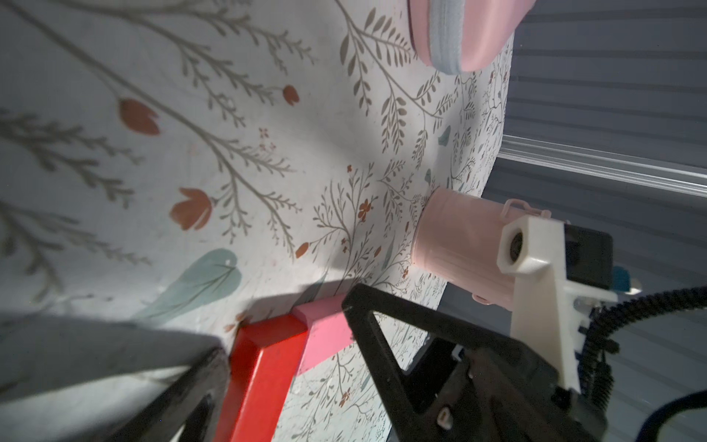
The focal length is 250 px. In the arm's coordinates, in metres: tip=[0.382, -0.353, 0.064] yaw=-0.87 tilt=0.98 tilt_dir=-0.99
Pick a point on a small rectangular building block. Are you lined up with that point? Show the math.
Small rectangular building block: at (266, 355)
Spot straight below the gripper: (291, 317)
Gap right in the picture ~ -0.018 m
Gap up in the picture ~ 0.002 m
Picture right, in the arm's axes = (cos(yaw), sin(yaw)) = (cos(-0.87), sin(-0.87)) = (0.645, -0.764)
Picture up, in the arm's axes = (-sin(yaw), cos(yaw)) = (0.764, 0.645)
Move = gap right * picture right + gap up * picture up = -0.018 * (0.645, -0.764) + 0.002 * (0.764, 0.645) = (-0.010, 0.015) m
New position = tip + move = (0.382, -0.353) + (-0.010, 0.015) = (0.372, -0.338) m
Distance to move = sqrt((-0.010)**2 + 0.015**2) = 0.018 m
Lined up (within 0.02 m)? 0.018 < 0.02, so yes
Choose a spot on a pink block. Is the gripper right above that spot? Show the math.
Pink block: at (330, 336)
Spot straight below the gripper: (291, 317)
Gap right in the picture ~ 0.016 m
Gap up in the picture ~ -0.028 m
Picture right, in the arm's axes = (cos(yaw), sin(yaw)) = (cos(-0.87), sin(-0.87)) = (0.645, -0.764)
Picture up, in the arm's axes = (-sin(yaw), cos(yaw)) = (0.764, 0.645)
Move = gap right * picture right + gap up * picture up = 0.016 * (0.645, -0.764) + (-0.028) * (0.764, 0.645) = (-0.011, -0.030) m
New position = tip + move = (0.382, -0.353) + (-0.011, -0.030) = (0.371, -0.383) m
Distance to move = sqrt((-0.011)**2 + (-0.030)**2) = 0.032 m
Lined up (within 0.02 m)? 0.032 >= 0.02, so no
